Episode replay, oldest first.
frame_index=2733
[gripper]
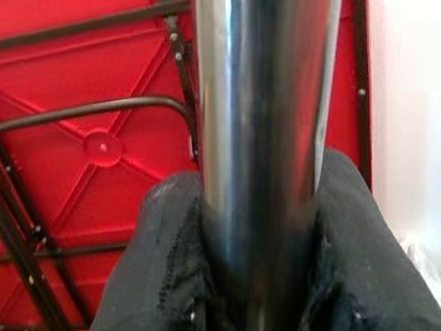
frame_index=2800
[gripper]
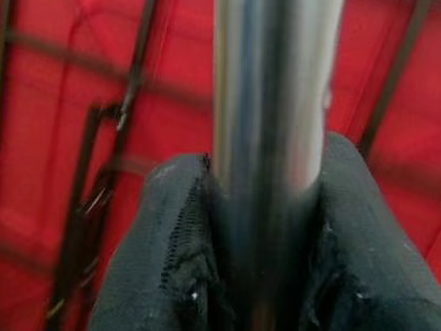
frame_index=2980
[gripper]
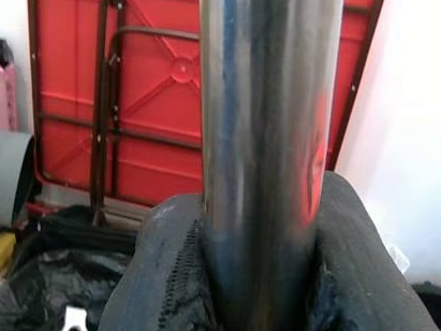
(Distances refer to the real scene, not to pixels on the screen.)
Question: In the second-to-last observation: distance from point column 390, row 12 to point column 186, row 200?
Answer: 22.0 in

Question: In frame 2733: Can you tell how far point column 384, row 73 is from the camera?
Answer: 28.9 in

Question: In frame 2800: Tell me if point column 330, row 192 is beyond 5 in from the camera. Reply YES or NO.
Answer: NO

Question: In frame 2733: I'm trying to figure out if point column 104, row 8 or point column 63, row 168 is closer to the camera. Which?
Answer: Point column 104, row 8

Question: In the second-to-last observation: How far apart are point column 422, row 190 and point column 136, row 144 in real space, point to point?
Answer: 16.7 in

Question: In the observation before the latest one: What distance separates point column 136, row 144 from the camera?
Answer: 27.8 in

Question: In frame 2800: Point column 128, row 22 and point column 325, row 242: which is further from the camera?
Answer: Point column 128, row 22

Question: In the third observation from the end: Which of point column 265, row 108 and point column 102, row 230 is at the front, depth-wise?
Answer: Point column 265, row 108

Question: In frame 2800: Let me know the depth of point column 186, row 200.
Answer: 3.0 in

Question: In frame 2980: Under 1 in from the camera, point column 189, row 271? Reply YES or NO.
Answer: NO

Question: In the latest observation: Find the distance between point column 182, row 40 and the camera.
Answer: 43.1 in

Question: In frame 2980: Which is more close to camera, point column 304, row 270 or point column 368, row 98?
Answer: Point column 304, row 270

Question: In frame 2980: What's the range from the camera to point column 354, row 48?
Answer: 41.0 in

